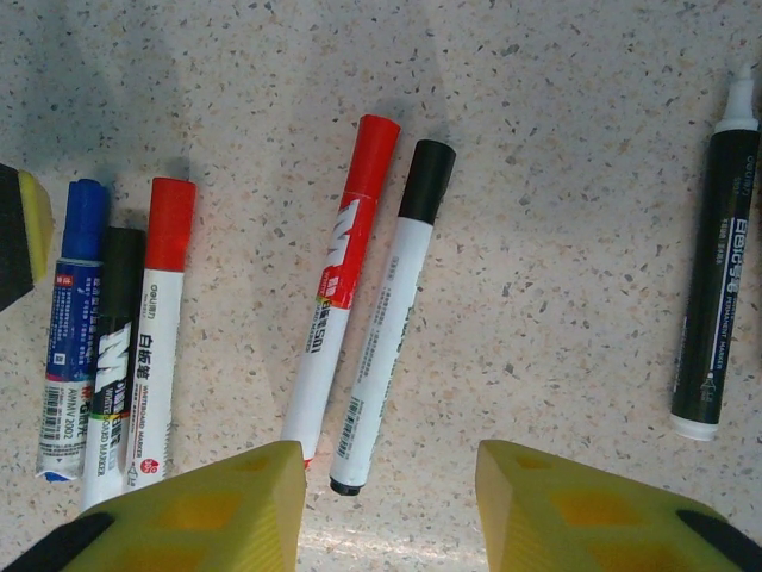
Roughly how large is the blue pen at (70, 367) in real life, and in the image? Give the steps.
True span: about 12.8 cm
Opposite edges: (60, 479), (88, 180)
Span in pixels = sqrt((88 - 60)^2 + (479 - 180)^2) = 300 px
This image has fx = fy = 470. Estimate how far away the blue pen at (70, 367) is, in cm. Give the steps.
Depth = focal length * true span / span in pixels = 470 * 12.8 / 300 = 20.1 cm
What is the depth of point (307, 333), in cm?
19.9
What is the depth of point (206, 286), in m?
0.205
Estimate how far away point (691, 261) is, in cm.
18.0
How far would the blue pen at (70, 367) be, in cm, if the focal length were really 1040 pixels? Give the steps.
Depth = focal length * true span / span in pixels = 1040 * 12.8 / 300 = 44.4 cm
